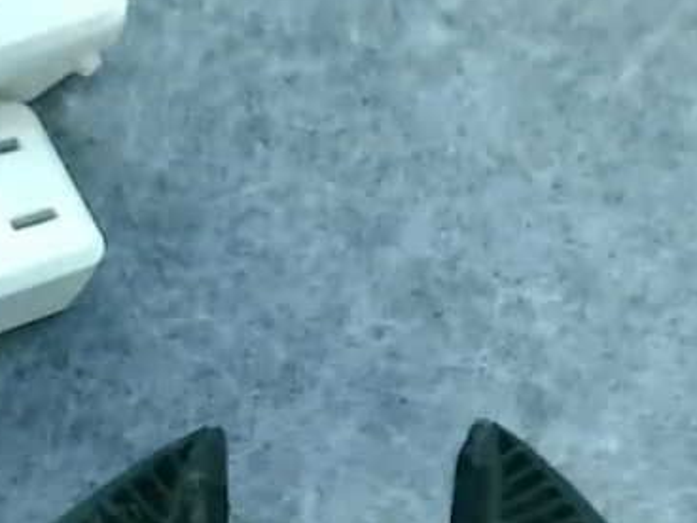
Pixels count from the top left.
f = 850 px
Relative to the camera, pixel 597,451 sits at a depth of 0.152 meters.
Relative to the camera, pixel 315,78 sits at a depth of 0.153 meters.
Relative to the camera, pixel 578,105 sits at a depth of 0.156 meters.
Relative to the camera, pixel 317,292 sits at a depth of 0.150 meters.
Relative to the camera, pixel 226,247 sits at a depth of 0.150 meters.
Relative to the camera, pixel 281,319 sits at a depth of 0.149 meters.
